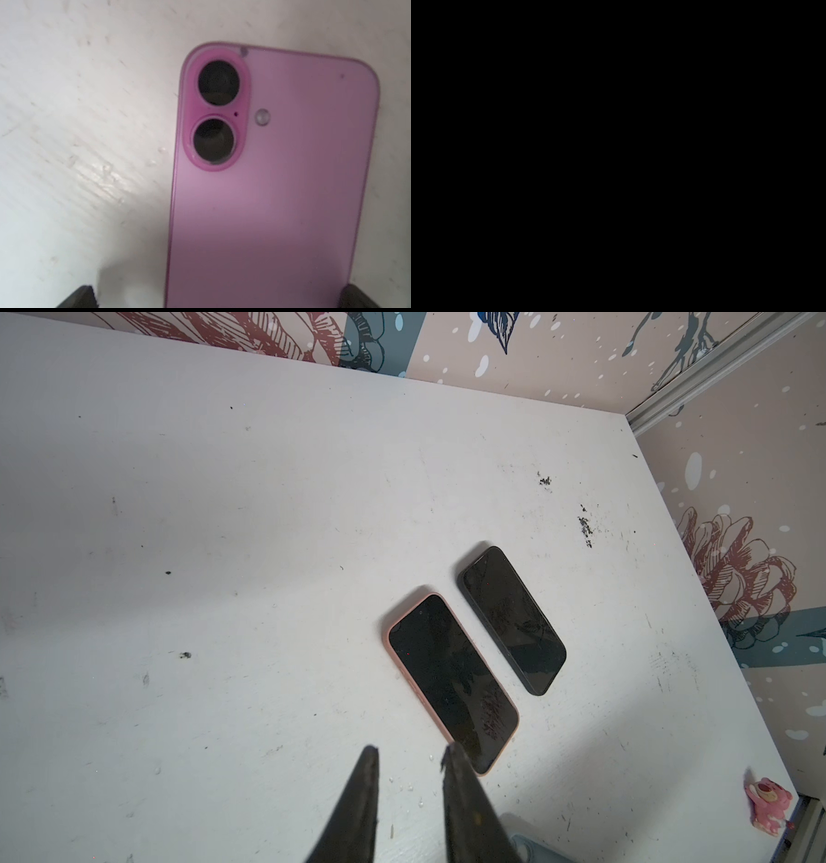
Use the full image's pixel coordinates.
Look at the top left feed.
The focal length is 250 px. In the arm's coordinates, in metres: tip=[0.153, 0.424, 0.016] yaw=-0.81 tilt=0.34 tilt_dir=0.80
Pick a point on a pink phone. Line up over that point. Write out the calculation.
Pink phone: pixel (274, 207)
Where the gripper would land: (214, 287)
Error right in the picture ≈ 0.024 m
Error up in the picture ≈ 0.031 m
Picture right, in the arm's axes = (cos(yaw), sin(yaw)) = (cos(-0.81), sin(-0.81)) = (0.689, -0.724)
Picture up, in the arm's axes = (-sin(yaw), cos(yaw)) = (0.724, 0.689)
Move = error right * picture right + error up * picture up = 0.024 * (0.689, -0.724) + 0.031 * (0.724, 0.689) = (0.039, 0.004) m
Goal = tip + move = (0.153, 0.424) + (0.039, 0.004) = (0.192, 0.428) m
Distance to move = sqrt(0.039^2 + 0.004^2) = 0.039 m
Lined up to begin with (within 0.02 m)? 0.039 >= 0.02, so no
